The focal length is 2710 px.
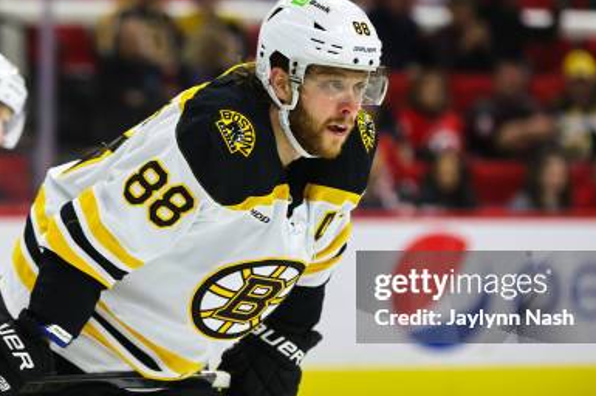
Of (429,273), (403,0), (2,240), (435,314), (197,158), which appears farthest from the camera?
(403,0)

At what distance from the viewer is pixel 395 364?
12.3 m

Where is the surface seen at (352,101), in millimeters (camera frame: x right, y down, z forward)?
(106, -189, 5290)

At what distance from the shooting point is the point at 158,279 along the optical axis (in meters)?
5.35

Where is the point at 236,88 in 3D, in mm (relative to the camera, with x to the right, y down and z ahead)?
(-120, -211, 5241)

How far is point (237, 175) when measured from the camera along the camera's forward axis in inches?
196

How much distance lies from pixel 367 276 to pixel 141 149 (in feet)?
12.2

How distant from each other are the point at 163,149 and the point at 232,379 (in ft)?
3.47

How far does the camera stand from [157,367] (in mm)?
5490

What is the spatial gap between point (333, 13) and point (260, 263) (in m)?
0.51

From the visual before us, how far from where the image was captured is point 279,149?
5.34 metres

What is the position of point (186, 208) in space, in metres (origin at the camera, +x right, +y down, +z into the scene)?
(-0.20, 0.02, 4.96)

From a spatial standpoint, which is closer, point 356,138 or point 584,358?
point 356,138

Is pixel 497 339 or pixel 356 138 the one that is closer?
pixel 356 138

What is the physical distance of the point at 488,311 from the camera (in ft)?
22.7

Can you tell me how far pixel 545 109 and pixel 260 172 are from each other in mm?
9394

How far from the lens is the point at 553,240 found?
12779 millimetres

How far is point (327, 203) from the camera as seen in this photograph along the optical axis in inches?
217

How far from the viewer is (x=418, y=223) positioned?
1258 centimetres

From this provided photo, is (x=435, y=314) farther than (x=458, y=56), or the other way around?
(x=458, y=56)

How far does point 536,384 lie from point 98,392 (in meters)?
7.15

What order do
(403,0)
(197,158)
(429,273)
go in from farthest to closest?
(403,0) → (429,273) → (197,158)

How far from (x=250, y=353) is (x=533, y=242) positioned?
6.92 m
